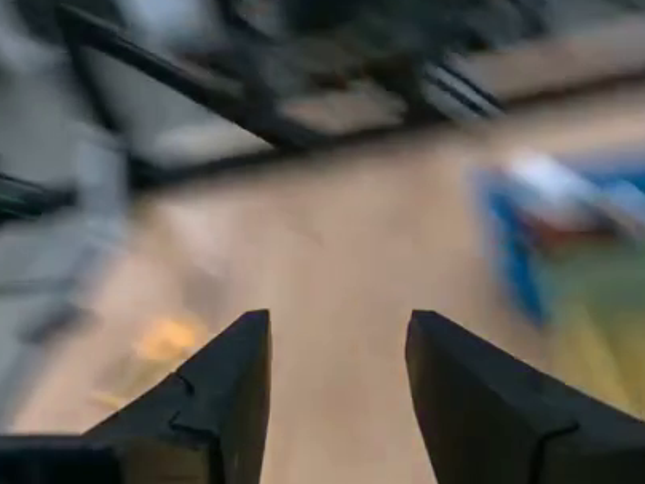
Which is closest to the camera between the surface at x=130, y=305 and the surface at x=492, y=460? the surface at x=492, y=460
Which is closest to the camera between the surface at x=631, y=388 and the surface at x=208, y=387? the surface at x=208, y=387
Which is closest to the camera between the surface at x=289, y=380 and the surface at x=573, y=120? the surface at x=289, y=380
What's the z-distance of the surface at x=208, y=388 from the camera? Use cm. 6.9 centimeters
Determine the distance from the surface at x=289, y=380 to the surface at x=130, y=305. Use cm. 19.7 centimeters
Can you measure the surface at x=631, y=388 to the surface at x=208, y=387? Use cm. 29.6 centimeters
